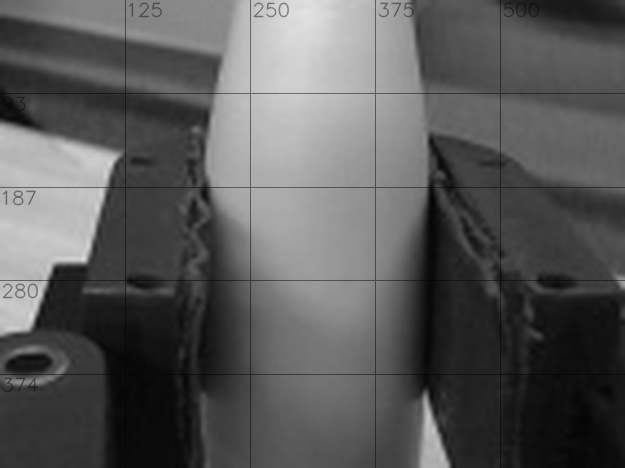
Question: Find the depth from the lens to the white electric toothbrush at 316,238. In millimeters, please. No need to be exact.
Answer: ~91 millimeters.

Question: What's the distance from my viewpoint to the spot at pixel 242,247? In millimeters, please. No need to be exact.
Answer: ~93 millimeters.

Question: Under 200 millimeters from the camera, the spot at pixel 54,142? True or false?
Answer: False.

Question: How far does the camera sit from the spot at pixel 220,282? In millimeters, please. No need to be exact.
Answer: ~95 millimeters.

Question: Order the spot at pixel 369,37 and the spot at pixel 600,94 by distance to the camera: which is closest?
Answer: The spot at pixel 369,37.

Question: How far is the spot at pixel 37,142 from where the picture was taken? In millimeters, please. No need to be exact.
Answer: ~538 millimeters.

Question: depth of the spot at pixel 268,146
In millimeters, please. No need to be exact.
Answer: ~90 millimeters.

